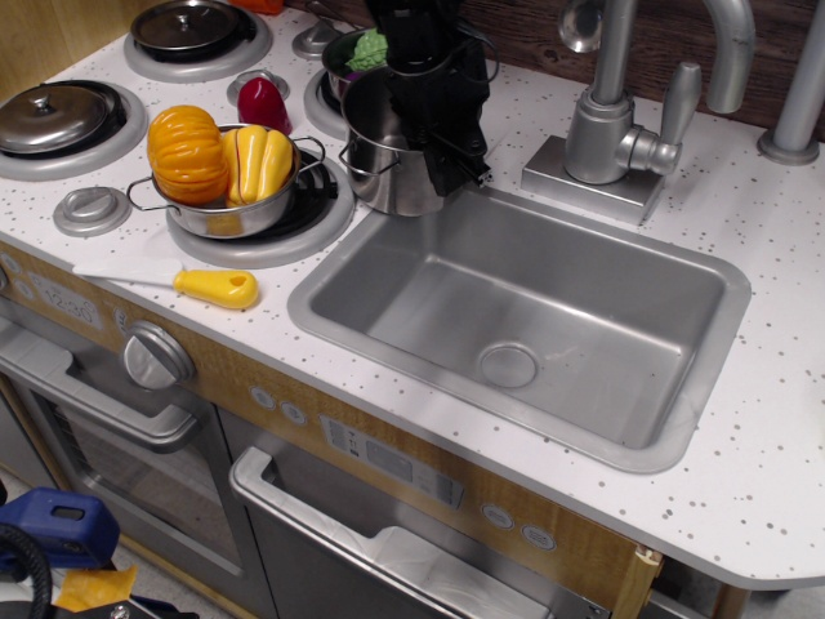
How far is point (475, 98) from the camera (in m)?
0.476
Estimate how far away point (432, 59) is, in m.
0.433
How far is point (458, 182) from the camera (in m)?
0.523
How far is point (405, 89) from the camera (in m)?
0.467
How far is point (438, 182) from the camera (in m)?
0.507
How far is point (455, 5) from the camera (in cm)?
42.3
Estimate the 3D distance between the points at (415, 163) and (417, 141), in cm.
2.1
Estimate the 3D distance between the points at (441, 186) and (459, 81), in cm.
7.3
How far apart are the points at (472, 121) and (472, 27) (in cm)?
5.3
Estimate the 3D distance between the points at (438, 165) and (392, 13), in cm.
10.4
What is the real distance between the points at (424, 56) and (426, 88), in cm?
2.0
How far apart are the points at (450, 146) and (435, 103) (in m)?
0.030
